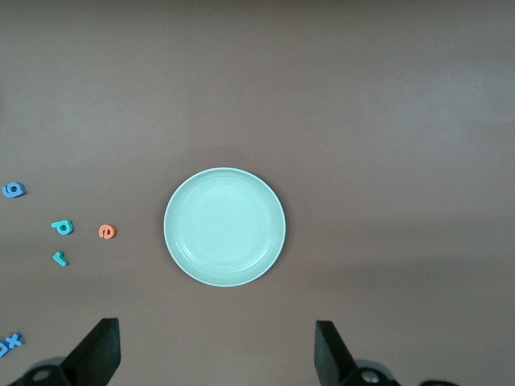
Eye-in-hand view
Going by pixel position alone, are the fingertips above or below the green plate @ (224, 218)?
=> below
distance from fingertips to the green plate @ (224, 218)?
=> approx 39.9 centimetres
